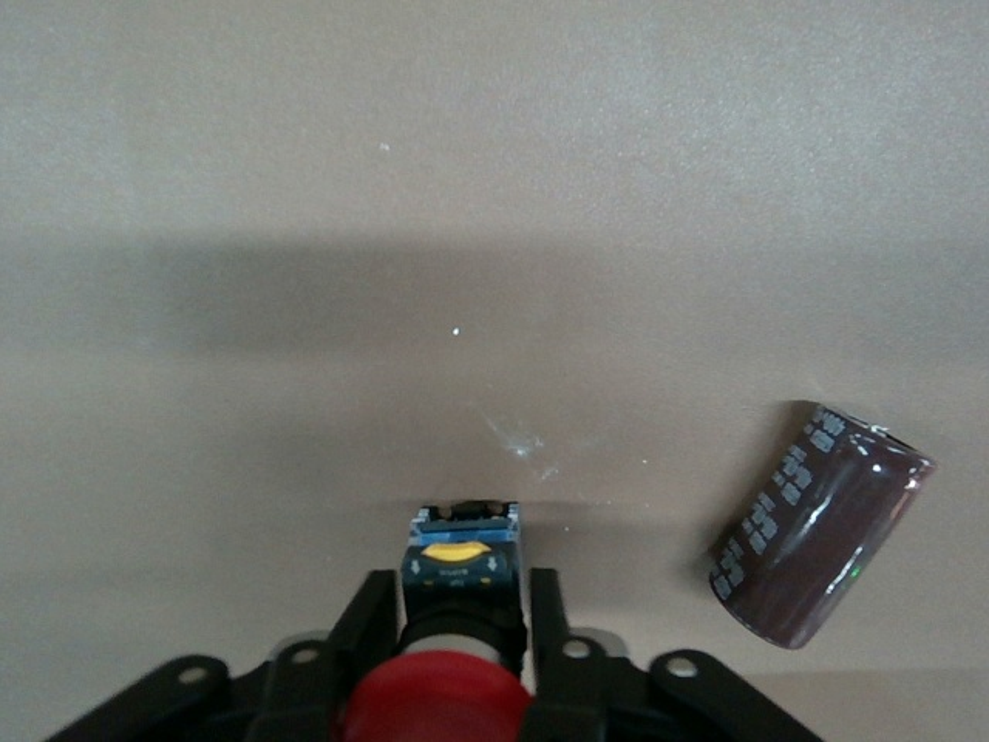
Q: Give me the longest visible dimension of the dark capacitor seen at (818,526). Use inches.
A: 2.5 in
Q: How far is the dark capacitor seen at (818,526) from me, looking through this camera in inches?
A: 6.1 in
